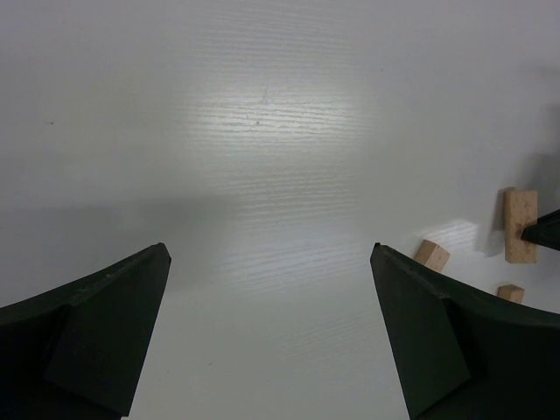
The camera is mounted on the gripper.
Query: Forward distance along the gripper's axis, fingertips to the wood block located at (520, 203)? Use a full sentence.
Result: The approach depth from the fingertips to the wood block located at (520, 203) is about 14.5 cm.
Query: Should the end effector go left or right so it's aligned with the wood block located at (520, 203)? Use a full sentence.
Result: To line up with the wood block located at (520, 203), the gripper must shift right.
